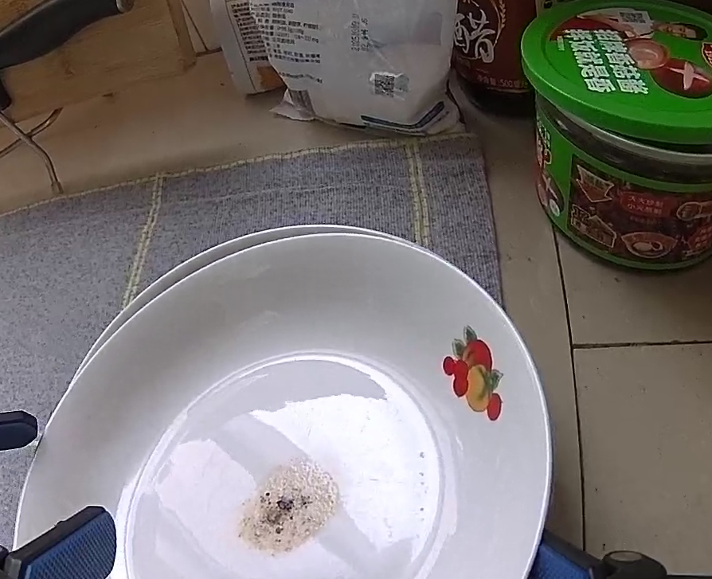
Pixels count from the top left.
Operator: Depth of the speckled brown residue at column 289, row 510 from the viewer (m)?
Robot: 0.164
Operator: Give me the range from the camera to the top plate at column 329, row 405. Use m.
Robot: 0.178
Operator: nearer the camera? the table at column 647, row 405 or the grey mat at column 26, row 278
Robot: table
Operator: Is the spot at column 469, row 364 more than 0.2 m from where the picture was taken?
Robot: Nope
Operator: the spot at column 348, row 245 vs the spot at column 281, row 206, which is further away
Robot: spot at column 281, row 206
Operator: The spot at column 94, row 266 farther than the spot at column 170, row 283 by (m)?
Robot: 0.098
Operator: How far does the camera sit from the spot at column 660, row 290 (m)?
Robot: 0.225
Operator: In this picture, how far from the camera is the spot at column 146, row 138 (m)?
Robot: 0.357
